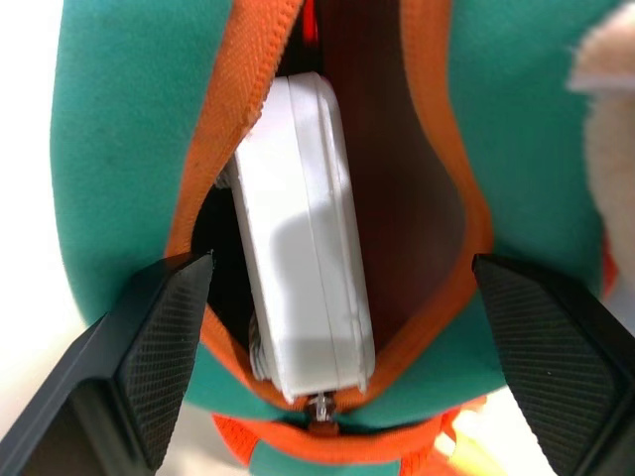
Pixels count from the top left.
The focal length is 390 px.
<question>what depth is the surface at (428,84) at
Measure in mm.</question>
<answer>76 mm</answer>
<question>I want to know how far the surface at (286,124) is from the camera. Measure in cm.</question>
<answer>8.8 cm</answer>
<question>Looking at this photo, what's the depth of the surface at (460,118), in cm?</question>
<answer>7.7 cm</answer>
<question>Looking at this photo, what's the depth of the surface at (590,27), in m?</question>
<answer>0.060 m</answer>
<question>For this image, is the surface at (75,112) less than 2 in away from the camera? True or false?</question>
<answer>False</answer>
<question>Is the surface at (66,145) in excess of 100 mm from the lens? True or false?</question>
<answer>False</answer>
